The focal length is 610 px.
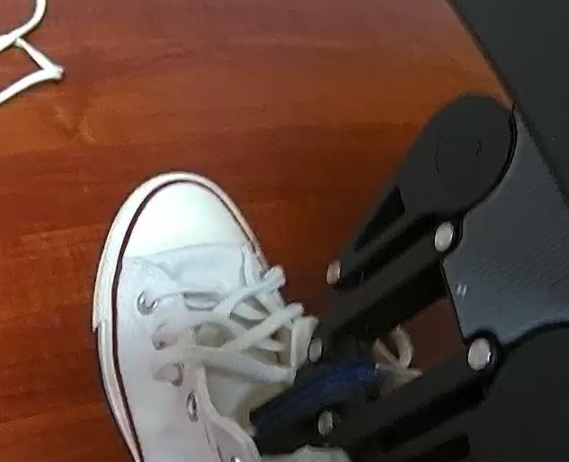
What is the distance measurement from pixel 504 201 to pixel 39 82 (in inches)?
12.84

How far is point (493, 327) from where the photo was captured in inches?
5.91

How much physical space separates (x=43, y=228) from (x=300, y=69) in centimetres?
24.8

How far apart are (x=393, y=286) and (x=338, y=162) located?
246 mm

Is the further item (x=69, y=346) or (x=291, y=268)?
(x=291, y=268)

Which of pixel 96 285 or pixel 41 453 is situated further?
pixel 96 285

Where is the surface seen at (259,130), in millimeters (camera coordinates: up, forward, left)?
(69, 416, 16)

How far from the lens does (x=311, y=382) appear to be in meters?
0.202

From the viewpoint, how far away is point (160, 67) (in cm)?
42.5

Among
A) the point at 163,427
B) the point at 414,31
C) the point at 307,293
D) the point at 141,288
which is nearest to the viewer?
the point at 163,427

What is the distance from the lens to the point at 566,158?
90 mm

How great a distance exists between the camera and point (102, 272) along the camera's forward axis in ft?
0.929

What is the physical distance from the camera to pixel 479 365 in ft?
0.488

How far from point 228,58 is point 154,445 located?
312mm

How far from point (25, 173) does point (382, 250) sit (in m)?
0.232

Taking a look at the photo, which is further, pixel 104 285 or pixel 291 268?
pixel 291 268

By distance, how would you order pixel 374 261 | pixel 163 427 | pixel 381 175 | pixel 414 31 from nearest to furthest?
pixel 374 261
pixel 163 427
pixel 381 175
pixel 414 31

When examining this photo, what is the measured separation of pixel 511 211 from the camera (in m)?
0.158

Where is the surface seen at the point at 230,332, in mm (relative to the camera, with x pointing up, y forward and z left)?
(-40, 239, 21)

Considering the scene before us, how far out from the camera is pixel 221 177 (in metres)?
0.379

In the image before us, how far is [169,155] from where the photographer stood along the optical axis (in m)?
0.377

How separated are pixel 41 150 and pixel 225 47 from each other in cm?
17.8

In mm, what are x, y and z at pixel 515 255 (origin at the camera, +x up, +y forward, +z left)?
(-5, 153, -61)
